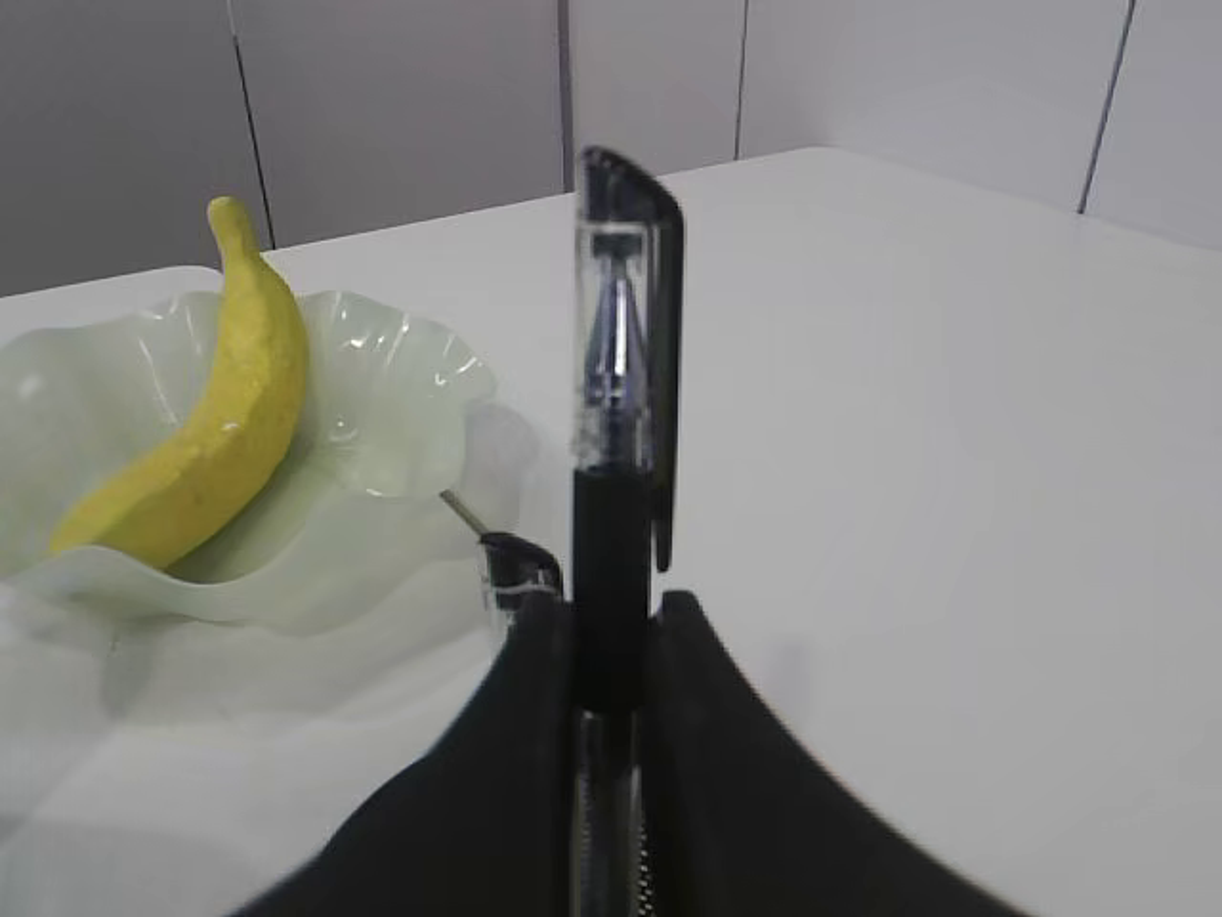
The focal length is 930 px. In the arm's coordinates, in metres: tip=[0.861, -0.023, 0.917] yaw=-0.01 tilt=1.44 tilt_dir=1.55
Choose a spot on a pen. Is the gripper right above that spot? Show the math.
Pen: at (619, 411)
Where the gripper would land: (605, 619)
Gap right in the image ≈ 0.000 m
Gap up in the image ≈ 0.002 m
Image right, in the arm's axes = (cos(yaw), sin(yaw)) = (cos(-0.01), sin(-0.01)) = (1.000, -0.010)
Image up, in the arm's axes = (-sin(yaw), cos(yaw)) = (0.010, 1.000)
Move = gap right × image right + gap up × image up = 0.000 × (1.000, -0.010) + 0.002 × (0.010, 1.000) = (0.000, 0.002) m
Target = tip + move = (0.861, -0.023) + (0.000, 0.002) = (0.861, -0.021) m
Distance to move = √(0.000² + 0.002²) = 0.002 m
Lined up (within 0.02 m)? 0.002 < 0.02, so yes
